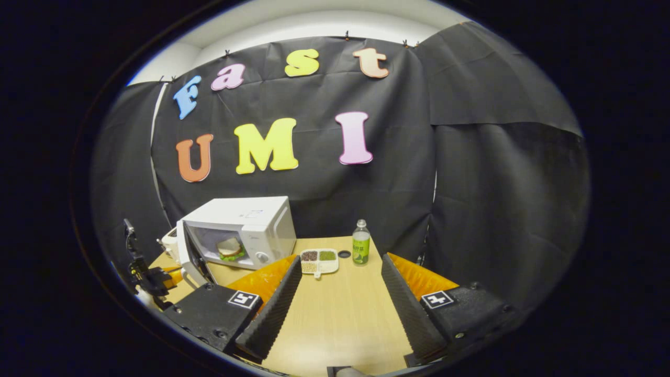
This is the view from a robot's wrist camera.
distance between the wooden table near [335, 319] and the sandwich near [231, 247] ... 0.522 meters.
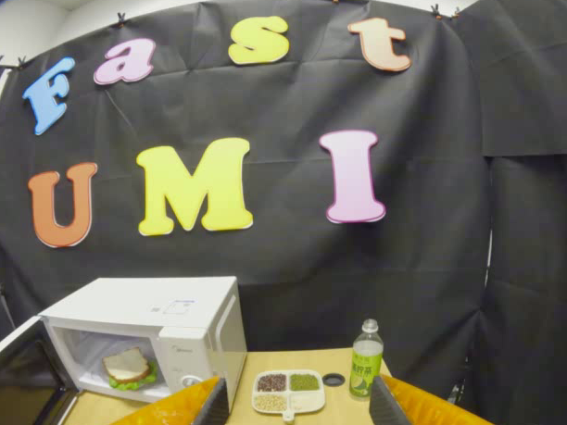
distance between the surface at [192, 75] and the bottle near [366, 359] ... 1.021 meters.
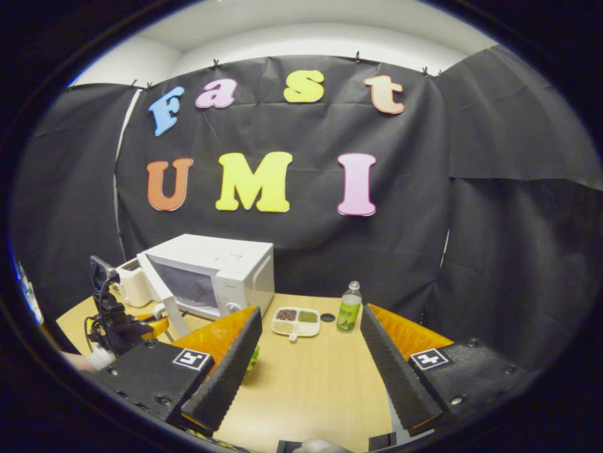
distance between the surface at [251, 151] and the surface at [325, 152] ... 0.336 meters.
